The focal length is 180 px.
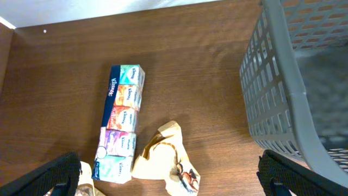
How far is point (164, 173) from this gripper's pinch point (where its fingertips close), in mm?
312

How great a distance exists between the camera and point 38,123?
475 millimetres

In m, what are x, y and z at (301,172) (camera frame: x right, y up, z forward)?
(0.050, -0.029, 0.069)

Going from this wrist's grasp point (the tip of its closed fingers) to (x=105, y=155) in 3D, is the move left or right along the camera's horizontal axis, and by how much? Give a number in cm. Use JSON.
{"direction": "left", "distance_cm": 14.5}

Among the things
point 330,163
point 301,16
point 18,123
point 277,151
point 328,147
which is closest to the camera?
point 330,163

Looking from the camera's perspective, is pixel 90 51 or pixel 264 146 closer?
pixel 264 146

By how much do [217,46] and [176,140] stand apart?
11.22 inches

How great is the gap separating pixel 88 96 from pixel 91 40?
178 millimetres

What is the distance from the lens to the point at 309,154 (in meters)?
0.149

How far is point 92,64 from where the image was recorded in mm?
512

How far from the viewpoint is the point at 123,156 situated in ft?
1.237

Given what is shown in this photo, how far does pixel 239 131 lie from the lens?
42.7 cm

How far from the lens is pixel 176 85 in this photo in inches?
18.61

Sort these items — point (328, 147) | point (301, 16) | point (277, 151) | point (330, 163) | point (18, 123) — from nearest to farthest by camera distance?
point (330, 163), point (277, 151), point (301, 16), point (328, 147), point (18, 123)

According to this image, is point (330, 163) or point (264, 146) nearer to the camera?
point (330, 163)

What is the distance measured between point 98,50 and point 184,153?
0.383 m

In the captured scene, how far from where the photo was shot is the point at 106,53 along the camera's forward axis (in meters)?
0.519

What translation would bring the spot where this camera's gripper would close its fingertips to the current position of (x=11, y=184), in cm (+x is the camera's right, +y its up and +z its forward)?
(-5.5, 0.4, -3.5)

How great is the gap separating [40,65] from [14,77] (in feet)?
0.279

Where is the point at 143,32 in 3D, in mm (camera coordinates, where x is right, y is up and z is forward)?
(-92, 197, 528)

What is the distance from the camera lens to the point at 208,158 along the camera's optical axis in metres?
0.416

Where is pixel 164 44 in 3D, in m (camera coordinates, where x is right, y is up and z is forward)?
(-0.028, 0.156, 0.511)

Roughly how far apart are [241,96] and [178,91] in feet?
0.537

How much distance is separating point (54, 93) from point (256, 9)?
63.6 centimetres

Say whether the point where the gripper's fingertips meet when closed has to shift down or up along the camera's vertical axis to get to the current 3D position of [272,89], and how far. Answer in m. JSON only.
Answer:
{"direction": "up", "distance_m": 0.045}

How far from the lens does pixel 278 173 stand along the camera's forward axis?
0.080 meters

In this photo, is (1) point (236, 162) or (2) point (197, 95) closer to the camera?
(1) point (236, 162)
